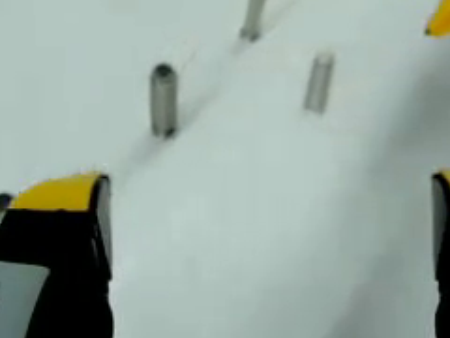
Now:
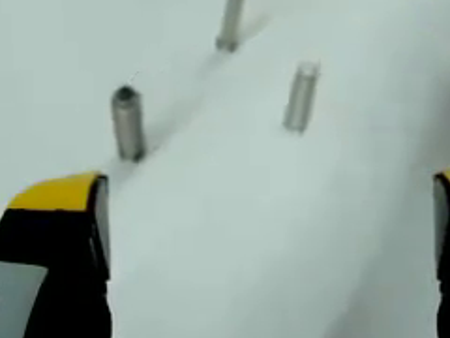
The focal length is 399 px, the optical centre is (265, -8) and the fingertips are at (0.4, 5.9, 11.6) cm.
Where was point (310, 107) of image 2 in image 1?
[327, 94]
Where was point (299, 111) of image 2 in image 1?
[316, 97]
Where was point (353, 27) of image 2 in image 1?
[367, 19]
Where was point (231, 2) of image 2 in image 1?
out of view
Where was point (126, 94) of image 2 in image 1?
[164, 71]
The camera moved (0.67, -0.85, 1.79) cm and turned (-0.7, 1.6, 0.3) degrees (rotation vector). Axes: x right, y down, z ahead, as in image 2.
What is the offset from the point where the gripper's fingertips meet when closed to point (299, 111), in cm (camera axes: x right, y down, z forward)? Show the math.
Match in image 1: (316, 97)
Lens distortion: small
With the camera's turn undone = (316, 97) rotated by (0.7, -1.6, -0.3) degrees = (305, 91)
Disparity in y = 91 − 111 = -20 px
Pixels from centre = 91 − (-8) = 99 px
Depth = (focal length × move down − pixels from centre × move ahead) ÷ disparity = (399 × (-0.85) − 99 × 1.79) ÷ (-20) = (-339.15 − 177.21) ÷ (-20) = -516.36 ÷ (-20) = 25.8 cm
Right of the camera ≈ 2.3 cm
Down from the camera ≈ 8.0 cm
Offset = (right, down, depth) − fingertips = (2.3, 8.0, 25.8) − (0.4, 5.9, 11.6) = (1.9, 2.1, 14.2) cm
Would the fingertips close on that exact spot? no
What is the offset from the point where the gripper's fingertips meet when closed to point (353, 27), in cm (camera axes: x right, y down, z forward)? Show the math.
Match in image 1: (367, 19)
Lens distortion: too large to triangulate
Estimated depth ≈ 34.5 cm
Right of the camera ≈ 7.8 cm
Down from the camera ≈ 3.1 cm
Offset = (right, down, depth) − fingertips = (7.8, 3.1, 34.5) − (0.4, 5.9, 11.6) = (7.4, -2.8, 22.9) cm
Would the fingertips close on that exact spot? no
